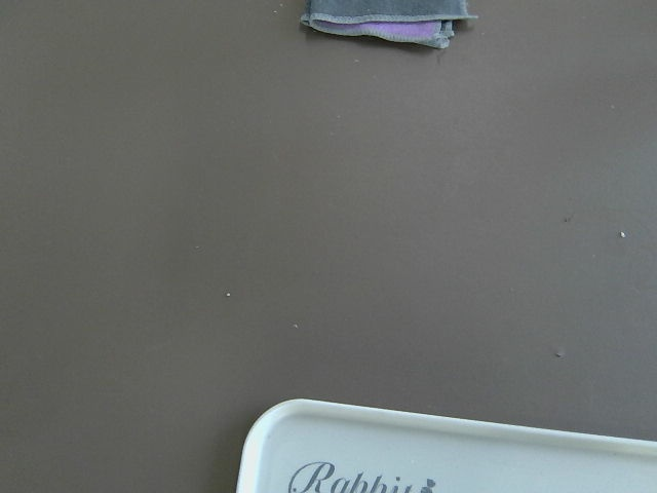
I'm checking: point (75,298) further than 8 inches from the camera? yes
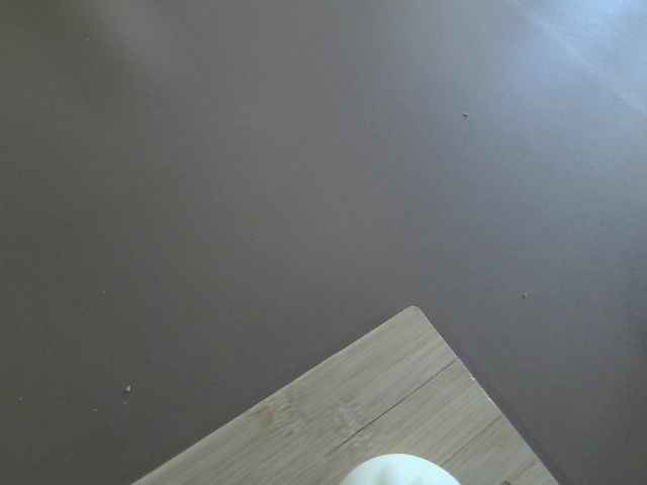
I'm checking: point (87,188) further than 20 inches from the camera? no
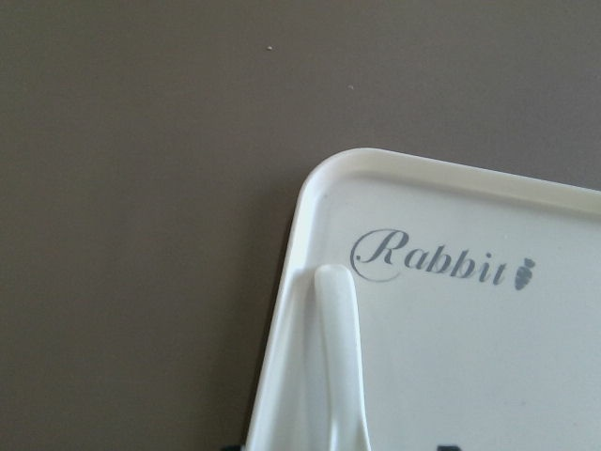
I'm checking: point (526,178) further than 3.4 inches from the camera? yes
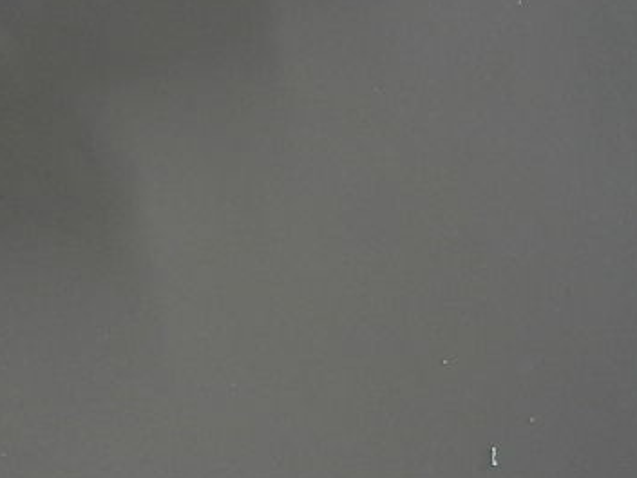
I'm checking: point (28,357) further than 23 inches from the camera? no
